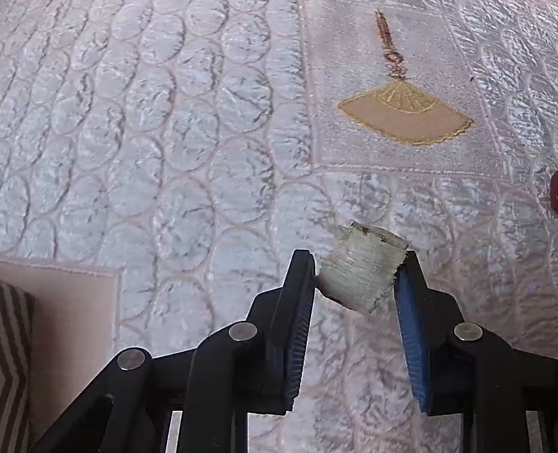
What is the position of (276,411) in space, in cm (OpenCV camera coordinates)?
(-0.2, 4.1, 7.6)

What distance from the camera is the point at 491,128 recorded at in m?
0.18

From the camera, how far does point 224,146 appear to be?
7.14 inches

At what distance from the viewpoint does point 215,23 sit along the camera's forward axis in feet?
0.68

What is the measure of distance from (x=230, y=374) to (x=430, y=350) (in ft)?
0.14

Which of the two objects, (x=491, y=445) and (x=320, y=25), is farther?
(x=320, y=25)

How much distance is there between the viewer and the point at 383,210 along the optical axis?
17.0 centimetres

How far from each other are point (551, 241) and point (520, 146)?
6.1 cm

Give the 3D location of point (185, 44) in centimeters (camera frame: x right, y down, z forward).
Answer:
(-6.2, -10.9, 20.5)

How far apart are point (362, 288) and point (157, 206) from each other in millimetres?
107

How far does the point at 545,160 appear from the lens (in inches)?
6.90

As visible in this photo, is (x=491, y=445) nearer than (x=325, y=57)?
Yes

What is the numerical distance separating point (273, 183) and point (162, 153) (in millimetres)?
60

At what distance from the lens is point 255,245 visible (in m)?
0.17

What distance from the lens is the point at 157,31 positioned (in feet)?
0.68

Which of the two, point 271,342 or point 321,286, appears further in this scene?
point 321,286

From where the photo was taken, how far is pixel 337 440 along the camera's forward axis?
13.8 cm
